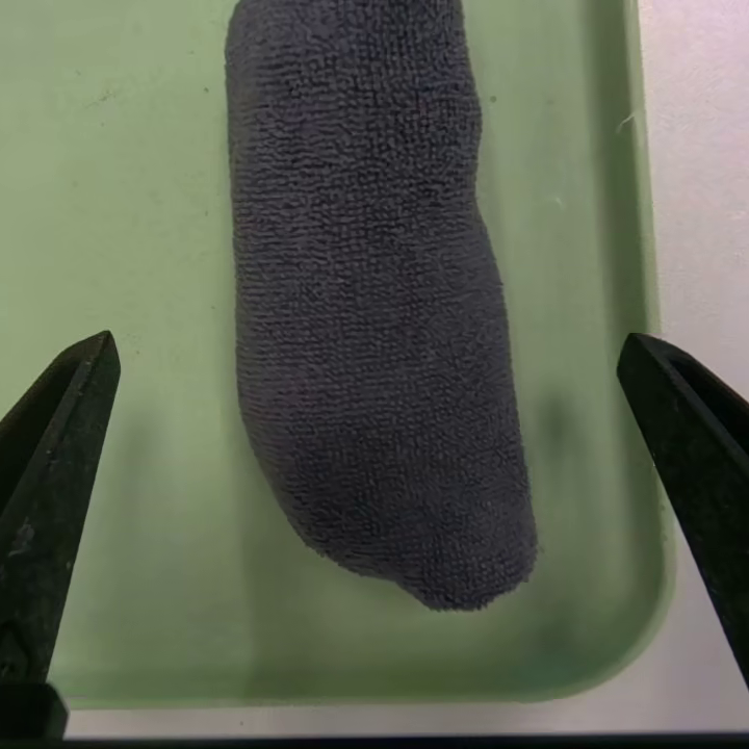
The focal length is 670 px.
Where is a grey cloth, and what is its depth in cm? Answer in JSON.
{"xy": [373, 336], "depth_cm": 12.3}
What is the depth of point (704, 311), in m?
0.155
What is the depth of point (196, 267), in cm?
17.3
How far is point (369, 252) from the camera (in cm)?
12.0
